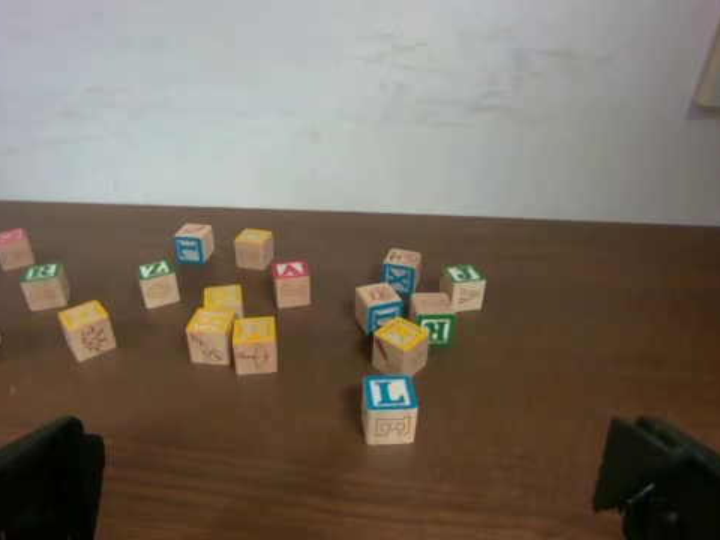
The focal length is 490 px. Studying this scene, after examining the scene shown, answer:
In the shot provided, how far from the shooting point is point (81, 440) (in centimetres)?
7.9

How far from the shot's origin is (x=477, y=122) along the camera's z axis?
57.0 cm

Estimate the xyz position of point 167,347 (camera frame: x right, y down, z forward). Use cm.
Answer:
(-15.6, 6.2, 38.3)

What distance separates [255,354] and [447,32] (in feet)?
1.30

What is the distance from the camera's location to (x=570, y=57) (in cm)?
53.1

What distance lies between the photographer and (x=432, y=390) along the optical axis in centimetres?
35.3

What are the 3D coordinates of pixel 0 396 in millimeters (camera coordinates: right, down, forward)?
(-256, 91, 328)

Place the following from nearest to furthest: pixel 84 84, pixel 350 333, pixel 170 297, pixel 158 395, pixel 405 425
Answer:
pixel 405 425
pixel 158 395
pixel 350 333
pixel 170 297
pixel 84 84

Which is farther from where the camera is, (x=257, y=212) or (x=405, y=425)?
(x=257, y=212)

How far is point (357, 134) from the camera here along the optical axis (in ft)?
1.91

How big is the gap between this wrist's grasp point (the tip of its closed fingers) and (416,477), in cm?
21.7

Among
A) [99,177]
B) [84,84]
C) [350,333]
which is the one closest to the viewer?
[350,333]

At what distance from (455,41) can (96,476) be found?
54.7cm

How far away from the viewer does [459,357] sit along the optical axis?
0.39 metres

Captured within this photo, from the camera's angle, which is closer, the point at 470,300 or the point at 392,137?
the point at 470,300

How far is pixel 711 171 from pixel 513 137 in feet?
0.76

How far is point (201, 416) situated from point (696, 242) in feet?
1.88

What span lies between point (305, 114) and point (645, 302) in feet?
1.34

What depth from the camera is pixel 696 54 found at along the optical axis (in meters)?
0.52

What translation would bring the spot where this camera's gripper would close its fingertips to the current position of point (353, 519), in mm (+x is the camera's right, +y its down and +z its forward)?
(3, 101, 170)

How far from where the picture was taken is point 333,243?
55.5cm

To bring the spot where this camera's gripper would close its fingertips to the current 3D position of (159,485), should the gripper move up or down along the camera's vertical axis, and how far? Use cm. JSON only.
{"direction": "down", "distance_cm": 9.1}

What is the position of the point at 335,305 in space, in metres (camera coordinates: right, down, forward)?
(-0.023, 0.032, 0.445)

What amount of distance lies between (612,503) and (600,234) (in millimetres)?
566

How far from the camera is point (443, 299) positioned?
0.40 metres

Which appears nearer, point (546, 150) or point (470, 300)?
point (470, 300)

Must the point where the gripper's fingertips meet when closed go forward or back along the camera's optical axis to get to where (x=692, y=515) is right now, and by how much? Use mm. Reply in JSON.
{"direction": "back", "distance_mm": 25}
